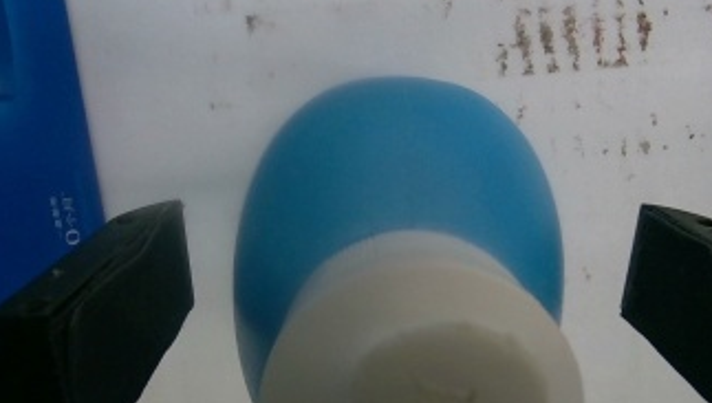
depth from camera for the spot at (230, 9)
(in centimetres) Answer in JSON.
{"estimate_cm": 21.7}
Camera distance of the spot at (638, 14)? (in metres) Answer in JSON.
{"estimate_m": 0.216}
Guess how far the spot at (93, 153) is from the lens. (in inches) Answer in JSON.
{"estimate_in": 9.0}
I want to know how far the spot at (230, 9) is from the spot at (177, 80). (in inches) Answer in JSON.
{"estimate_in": 1.6}
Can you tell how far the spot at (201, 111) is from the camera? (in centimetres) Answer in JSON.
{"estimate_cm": 22.6}
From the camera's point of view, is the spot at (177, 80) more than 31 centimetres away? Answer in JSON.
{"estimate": false}
